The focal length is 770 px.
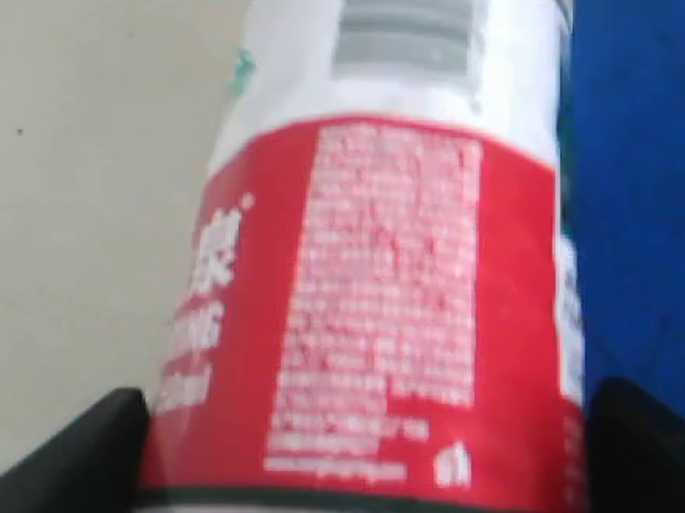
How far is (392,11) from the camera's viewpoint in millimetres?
102

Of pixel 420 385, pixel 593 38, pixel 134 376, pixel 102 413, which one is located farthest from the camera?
pixel 134 376

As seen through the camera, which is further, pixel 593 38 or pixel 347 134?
pixel 593 38

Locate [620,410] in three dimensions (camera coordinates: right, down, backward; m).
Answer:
(0.038, 0.021, -0.105)

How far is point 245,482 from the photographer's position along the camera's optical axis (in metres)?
0.08

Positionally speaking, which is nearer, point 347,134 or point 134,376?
point 347,134

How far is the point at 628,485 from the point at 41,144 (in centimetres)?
25.8

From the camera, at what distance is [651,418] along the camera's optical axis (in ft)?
0.33

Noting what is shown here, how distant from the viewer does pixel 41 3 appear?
0.33 m

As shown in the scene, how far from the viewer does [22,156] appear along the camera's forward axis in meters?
0.30

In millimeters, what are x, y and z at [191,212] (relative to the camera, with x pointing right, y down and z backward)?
(-46, -13, -237)

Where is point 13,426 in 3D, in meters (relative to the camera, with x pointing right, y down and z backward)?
(-0.102, 0.053, -0.247)

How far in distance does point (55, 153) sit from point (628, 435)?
0.802ft

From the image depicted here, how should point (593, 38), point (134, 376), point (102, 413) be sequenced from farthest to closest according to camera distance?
point (134, 376)
point (593, 38)
point (102, 413)

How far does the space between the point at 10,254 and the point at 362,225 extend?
0.743ft

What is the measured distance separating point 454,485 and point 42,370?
7.86 inches

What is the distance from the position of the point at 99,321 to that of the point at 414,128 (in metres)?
0.17

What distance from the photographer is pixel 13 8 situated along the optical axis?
344mm

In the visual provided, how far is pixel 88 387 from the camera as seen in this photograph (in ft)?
0.77

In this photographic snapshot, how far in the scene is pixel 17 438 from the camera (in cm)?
24.4

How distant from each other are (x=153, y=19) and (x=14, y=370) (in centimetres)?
13.2

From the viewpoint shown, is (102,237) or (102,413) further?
(102,237)

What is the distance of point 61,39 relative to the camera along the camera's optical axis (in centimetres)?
31.4
